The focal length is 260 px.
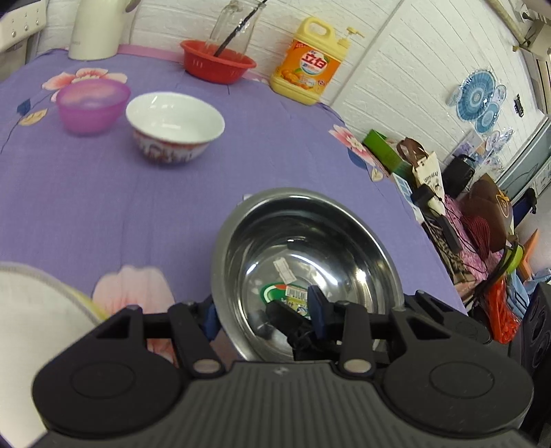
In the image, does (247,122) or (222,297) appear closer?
(222,297)

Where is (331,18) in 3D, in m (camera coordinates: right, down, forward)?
(0.135, -0.604, 0.544)

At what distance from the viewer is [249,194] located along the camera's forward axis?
29.3 centimetres

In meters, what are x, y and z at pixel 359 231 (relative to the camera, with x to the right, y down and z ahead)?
(0.057, 0.002, 0.190)

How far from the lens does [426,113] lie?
913mm

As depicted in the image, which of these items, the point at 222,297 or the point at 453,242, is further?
the point at 453,242

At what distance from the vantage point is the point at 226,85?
1.647ft

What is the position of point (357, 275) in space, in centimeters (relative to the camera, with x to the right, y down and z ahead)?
(5.6, 3.6, 19.0)

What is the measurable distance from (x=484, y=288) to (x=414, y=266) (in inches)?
34.94

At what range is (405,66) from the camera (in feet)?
2.332

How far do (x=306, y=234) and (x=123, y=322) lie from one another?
0.141m

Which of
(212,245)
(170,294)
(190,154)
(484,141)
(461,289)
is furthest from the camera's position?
(484,141)

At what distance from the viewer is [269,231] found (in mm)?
174

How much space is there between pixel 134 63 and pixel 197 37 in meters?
0.200

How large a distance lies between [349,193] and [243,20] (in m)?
0.434

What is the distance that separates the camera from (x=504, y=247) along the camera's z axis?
40.02 inches

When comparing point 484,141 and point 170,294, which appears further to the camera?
point 484,141

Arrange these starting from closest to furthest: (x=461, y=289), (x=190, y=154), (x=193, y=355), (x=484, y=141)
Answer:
(x=193, y=355)
(x=190, y=154)
(x=461, y=289)
(x=484, y=141)

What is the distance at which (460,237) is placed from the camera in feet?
2.909

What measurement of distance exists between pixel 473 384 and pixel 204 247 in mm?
213

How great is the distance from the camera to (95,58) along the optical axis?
1.138ft

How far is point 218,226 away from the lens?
24.1 cm

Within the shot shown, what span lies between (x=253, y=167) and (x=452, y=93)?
1070 mm
